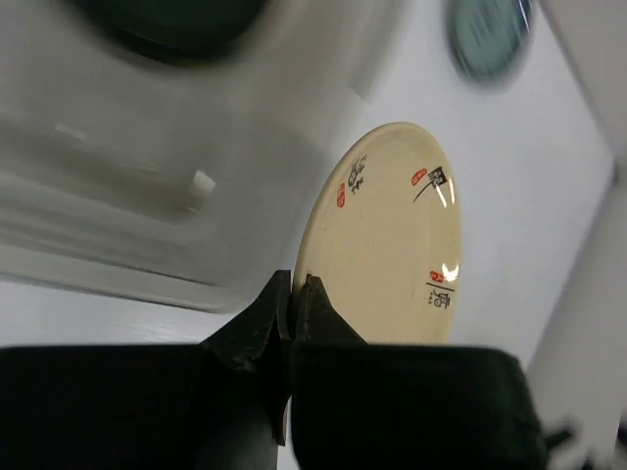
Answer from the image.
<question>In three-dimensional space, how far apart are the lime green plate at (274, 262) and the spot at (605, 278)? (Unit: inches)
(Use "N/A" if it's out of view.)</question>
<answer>N/A</answer>
<question>Point to the bin, then give the depth in inches. (Use "N/A" if it's out of view.)</question>
<answer>(127, 196), 10.7 inches</answer>
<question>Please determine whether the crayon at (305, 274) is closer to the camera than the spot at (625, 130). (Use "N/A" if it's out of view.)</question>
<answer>N/A</answer>
<question>Is the dark plate at (167, 24) in front of the spot at (216, 264), as seen from the camera? (Use "N/A" if it's out of view.)</question>
<answer>yep</answer>
